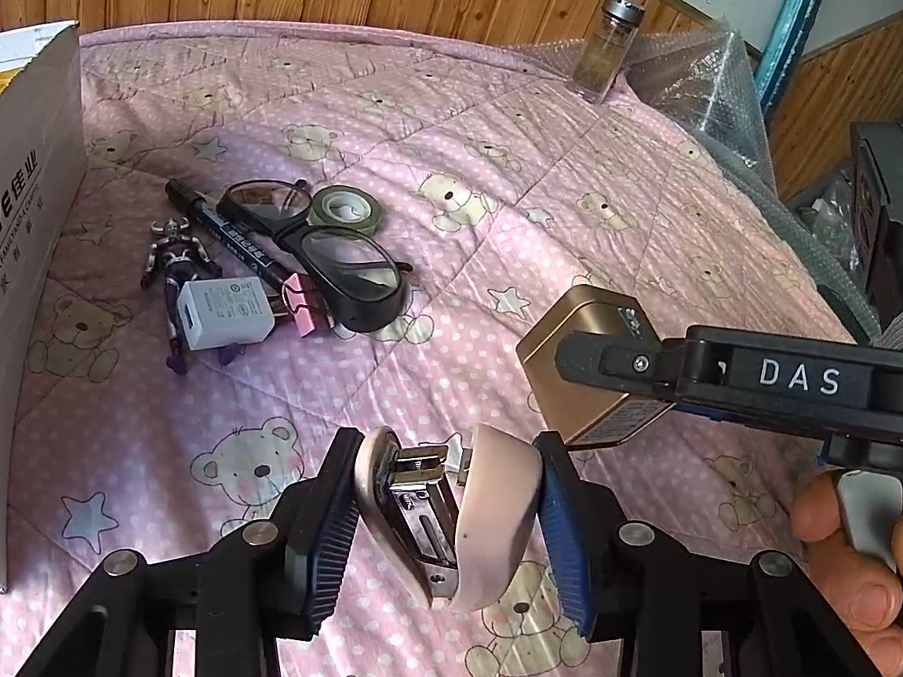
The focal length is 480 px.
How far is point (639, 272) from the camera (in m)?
0.39
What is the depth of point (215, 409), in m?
0.21
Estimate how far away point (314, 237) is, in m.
0.28
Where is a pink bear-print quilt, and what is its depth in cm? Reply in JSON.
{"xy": [376, 119], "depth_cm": 43.3}
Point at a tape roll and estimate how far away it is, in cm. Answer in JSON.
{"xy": [340, 204], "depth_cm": 33.0}
